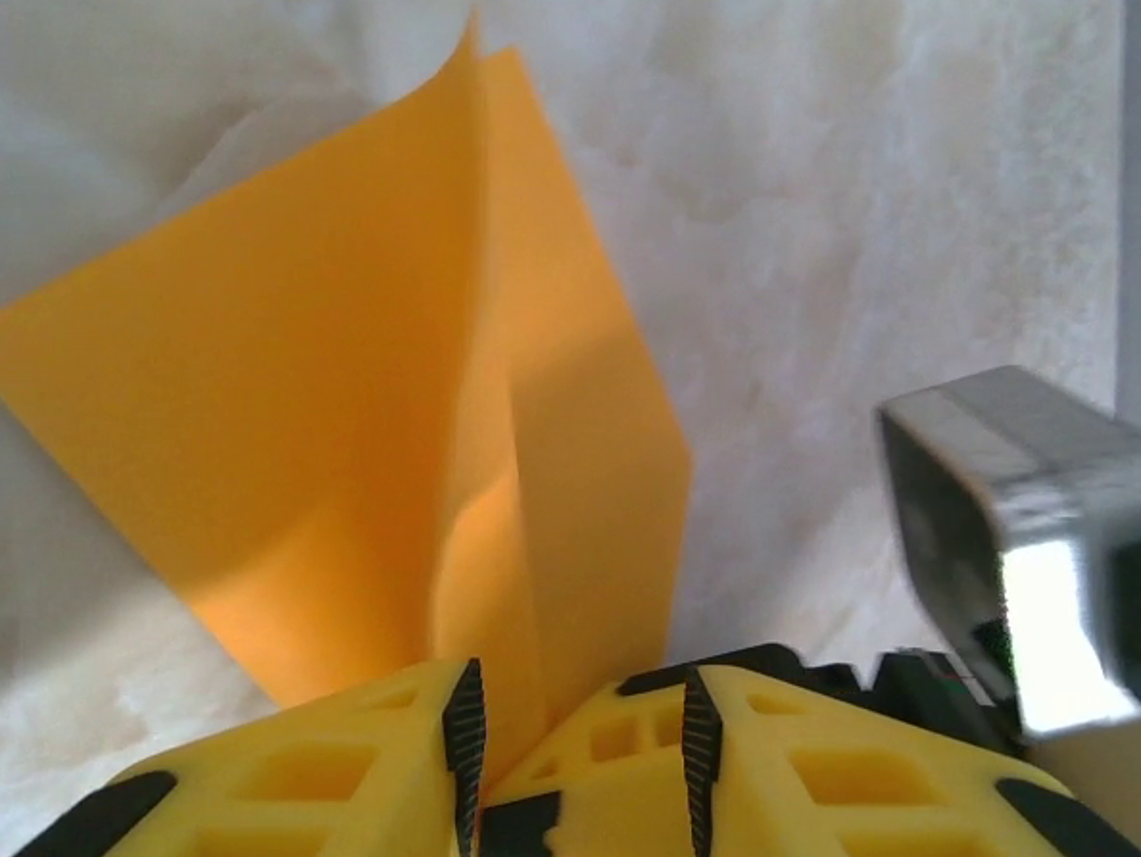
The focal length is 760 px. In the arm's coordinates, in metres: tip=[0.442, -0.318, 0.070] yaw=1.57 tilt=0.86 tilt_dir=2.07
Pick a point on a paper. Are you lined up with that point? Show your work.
Paper: at (358, 396)
Spot straight below the gripper: (385, 609)
Gap right in the image ≈ -0.005 m
Gap up in the image ≈ 0.036 m
Image right, in the arm's axes = (cos(yaw), sin(yaw)) = (cos(1.57), sin(1.57)) = (0.001, 1.000)
Image up, in the arm's axes = (-sin(yaw), cos(yaw)) = (-1.000, 0.001)
Move = gap right · image right + gap up · image up = -0.005 · (0.001, 1.000) + 0.036 · (-1.000, 0.001) = (-0.036, -0.005) m
New position = tip + move = (0.442, -0.318) + (-0.036, -0.005) = (0.406, -0.323) m
Distance to move = √((-0.036)² + (-0.005)²) = 0.036 m
Lined up (within 0.02 m)? 0.036 ≥ 0.02, so no
